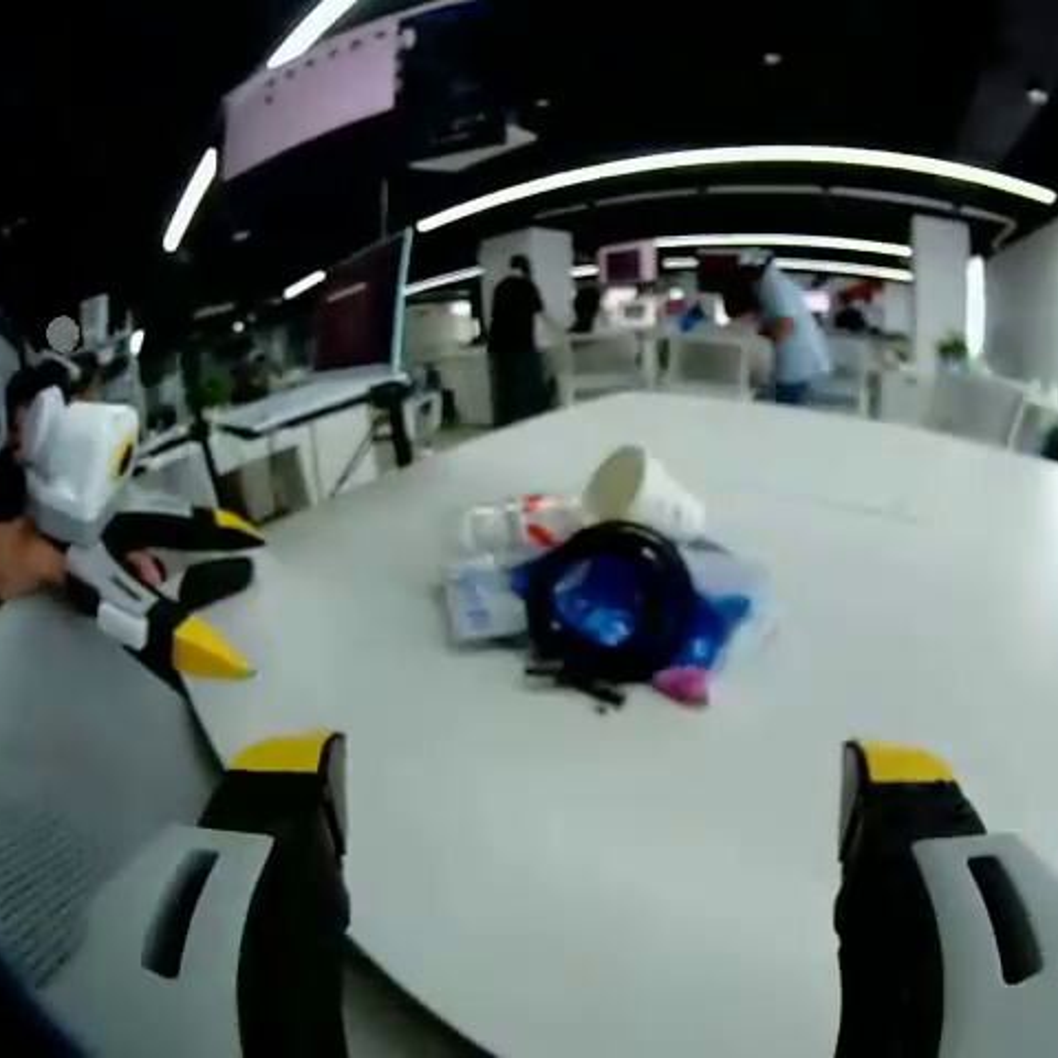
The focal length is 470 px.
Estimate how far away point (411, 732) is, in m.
0.237
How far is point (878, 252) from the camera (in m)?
4.015
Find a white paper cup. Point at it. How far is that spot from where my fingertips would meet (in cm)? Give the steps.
Where the fingertips would meet: at (623, 727), depth: about 12.8 cm
White paper cup: at (631, 490), depth: about 33.0 cm
Forward = object depth - fingertip depth = 33.0 - 12.8 = 20.2 cm
Right of the fingertips: about 2.2 cm
Down from the fingertips: about -8.9 cm
Total distance = sqrt(forward^2 + right^2 + down^2) = sqrt(20.2^2 + 2.2^2 + (-8.9)^2) = 22.2 cm
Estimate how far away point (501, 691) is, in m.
0.268
